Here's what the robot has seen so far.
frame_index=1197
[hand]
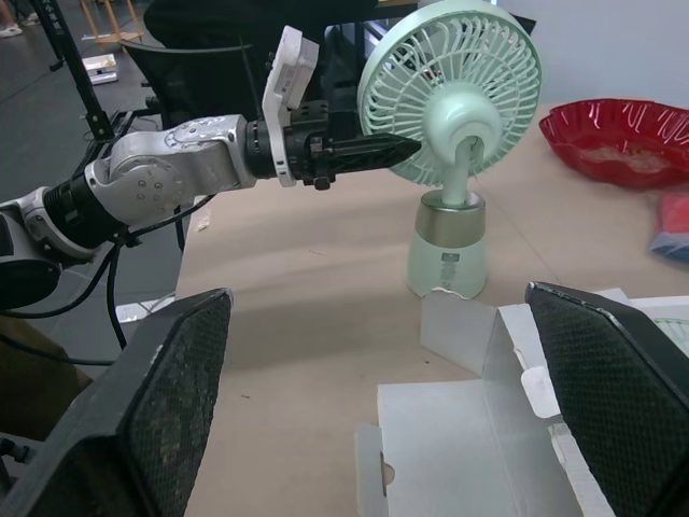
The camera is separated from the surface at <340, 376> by 349 mm.
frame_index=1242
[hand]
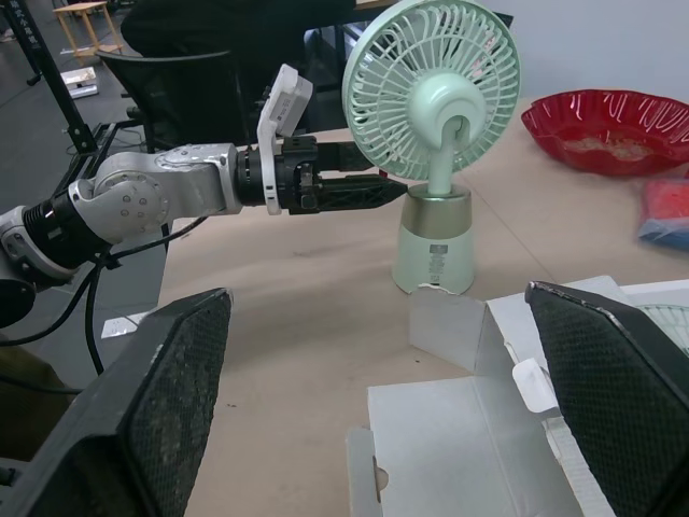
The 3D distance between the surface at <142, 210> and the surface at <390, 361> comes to 226 mm.
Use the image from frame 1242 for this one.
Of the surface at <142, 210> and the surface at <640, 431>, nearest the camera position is the surface at <640, 431>.
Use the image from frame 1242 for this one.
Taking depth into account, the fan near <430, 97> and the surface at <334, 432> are 248 mm apart.
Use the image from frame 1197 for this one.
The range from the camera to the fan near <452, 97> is 303 mm.
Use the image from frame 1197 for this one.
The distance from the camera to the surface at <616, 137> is 629 mm.
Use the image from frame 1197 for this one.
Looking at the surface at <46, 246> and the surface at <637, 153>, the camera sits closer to the surface at <46, 246>.
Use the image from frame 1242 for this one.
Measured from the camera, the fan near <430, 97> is 297 mm away.
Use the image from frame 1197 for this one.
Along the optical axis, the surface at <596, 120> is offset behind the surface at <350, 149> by 306 mm.
